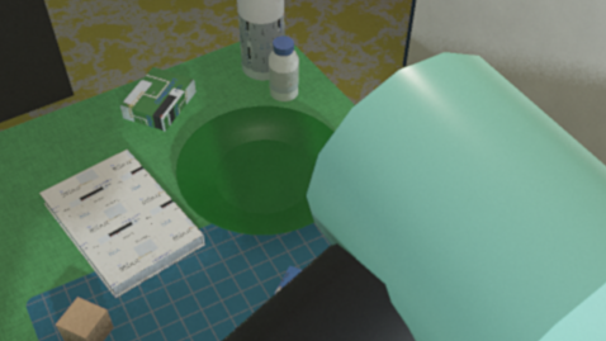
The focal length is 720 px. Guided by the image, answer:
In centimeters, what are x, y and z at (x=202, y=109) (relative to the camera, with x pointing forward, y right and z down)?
(108.4, -14.9, -9.0)

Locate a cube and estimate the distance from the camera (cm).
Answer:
(85, 326), 79.7 cm

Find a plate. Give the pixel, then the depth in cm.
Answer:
(252, 169), 100.0 cm

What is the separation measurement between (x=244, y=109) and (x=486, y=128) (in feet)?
2.619

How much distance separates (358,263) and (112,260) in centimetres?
63.8

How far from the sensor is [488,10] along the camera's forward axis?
1.233 m

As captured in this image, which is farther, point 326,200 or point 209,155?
point 209,155

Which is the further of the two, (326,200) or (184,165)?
(184,165)

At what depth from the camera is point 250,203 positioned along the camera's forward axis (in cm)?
95.9

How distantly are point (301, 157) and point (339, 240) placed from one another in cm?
71.1

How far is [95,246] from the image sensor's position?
88.9cm

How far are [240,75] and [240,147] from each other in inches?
6.27

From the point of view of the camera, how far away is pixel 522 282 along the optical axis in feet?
0.775

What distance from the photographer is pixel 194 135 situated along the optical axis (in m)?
1.016

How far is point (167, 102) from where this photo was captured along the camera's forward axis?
1.054 meters

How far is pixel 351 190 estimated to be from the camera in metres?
0.287

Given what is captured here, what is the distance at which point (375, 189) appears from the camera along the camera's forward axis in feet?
0.917

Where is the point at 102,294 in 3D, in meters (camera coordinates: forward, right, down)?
(0.869, -0.239, 0.148)

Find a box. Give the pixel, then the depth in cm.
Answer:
[159,99], 105.8 cm

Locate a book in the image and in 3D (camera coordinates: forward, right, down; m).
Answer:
(122, 222), at (0.914, -0.225, 0.065)
